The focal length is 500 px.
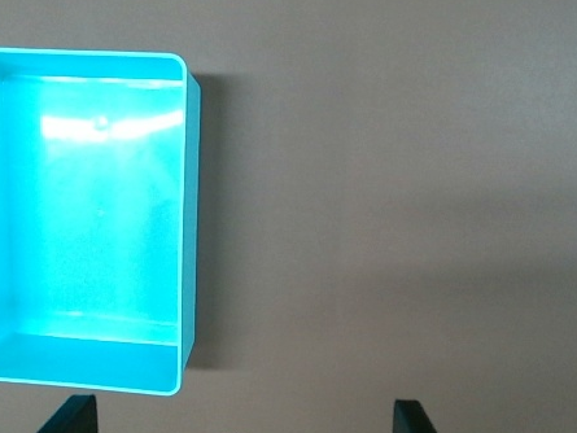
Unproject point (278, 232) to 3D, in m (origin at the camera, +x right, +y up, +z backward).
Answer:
(-0.012, -0.018, -0.560)

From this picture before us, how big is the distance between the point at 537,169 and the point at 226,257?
35.1cm

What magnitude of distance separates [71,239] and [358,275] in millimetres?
328

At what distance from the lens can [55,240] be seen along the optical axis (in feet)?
1.87

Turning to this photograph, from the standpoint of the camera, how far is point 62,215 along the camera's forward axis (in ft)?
1.85

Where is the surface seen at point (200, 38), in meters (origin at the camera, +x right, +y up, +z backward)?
(-0.094, 0.190, -0.542)

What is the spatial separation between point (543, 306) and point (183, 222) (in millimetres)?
404

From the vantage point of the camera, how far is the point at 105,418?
0.59 metres

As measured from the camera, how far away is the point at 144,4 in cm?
54.0

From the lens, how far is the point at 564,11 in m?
0.53

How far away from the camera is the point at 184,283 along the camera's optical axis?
0.50 meters

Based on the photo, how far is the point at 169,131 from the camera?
0.55m

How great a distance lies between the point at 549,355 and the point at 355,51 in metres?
0.40

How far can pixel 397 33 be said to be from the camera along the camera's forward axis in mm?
534

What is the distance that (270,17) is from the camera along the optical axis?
537 mm

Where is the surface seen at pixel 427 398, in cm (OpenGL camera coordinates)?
(16.0, -21.0, -57.3)

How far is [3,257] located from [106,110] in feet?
0.67

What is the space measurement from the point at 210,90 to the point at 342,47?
14.8 centimetres
